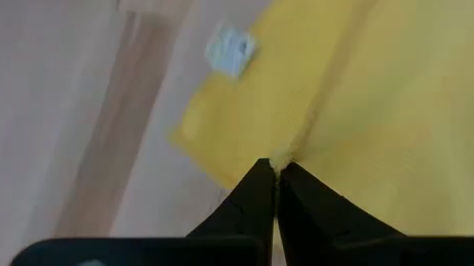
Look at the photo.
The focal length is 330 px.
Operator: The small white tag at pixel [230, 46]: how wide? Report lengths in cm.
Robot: 2 cm.
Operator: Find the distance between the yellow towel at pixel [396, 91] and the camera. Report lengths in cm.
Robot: 15 cm.
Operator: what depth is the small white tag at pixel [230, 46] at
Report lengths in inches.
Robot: 6 in.
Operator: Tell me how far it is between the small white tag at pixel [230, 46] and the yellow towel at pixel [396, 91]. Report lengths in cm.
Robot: 8 cm.
